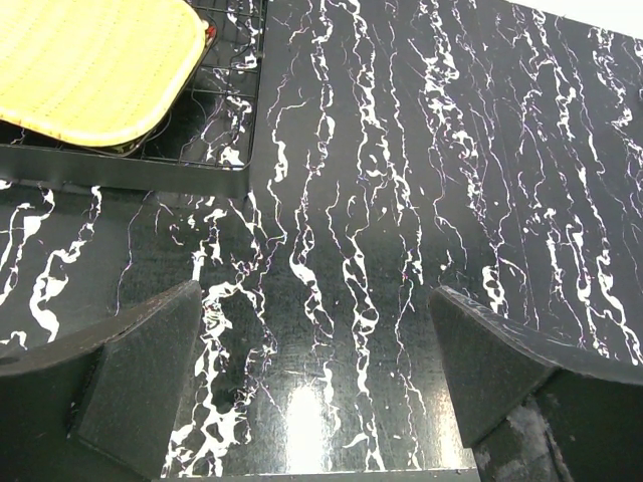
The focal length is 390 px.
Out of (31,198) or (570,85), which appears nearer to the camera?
(31,198)

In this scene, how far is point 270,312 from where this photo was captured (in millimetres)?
364

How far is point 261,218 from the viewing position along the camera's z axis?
1.303 feet

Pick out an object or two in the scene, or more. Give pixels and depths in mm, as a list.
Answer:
- orange-yellow woven mat (85, 60): 376 mm

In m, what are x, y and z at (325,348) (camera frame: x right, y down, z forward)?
(0.002, 0.097, 0.364)

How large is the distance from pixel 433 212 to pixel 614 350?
26.4 centimetres

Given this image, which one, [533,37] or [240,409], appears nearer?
[240,409]

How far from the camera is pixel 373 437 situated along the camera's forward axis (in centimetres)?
34.6

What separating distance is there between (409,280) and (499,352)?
32.1 cm

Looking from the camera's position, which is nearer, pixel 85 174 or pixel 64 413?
pixel 64 413

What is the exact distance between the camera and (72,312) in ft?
1.055

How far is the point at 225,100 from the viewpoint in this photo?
1.442 ft

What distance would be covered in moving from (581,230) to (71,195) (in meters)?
0.588

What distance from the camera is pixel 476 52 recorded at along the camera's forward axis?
59.0 centimetres

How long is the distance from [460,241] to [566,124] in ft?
0.988

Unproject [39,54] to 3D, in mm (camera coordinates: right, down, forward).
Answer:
(-268, -180, 366)

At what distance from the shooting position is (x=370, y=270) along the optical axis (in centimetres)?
40.6

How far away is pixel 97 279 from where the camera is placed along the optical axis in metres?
0.336
